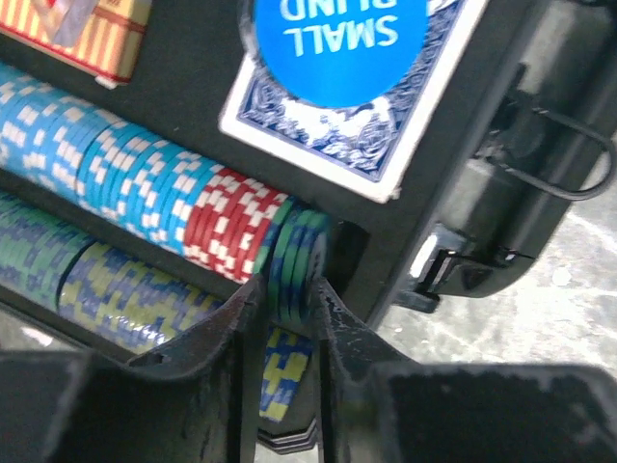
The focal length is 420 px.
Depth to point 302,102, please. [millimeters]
approx. 140 mm
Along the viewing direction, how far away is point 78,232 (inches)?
approx. 7 in
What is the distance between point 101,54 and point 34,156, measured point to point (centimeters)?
approx. 4 cm
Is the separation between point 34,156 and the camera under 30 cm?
yes
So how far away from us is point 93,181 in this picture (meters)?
approx. 0.15 m
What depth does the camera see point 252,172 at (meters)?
approx. 0.16 m
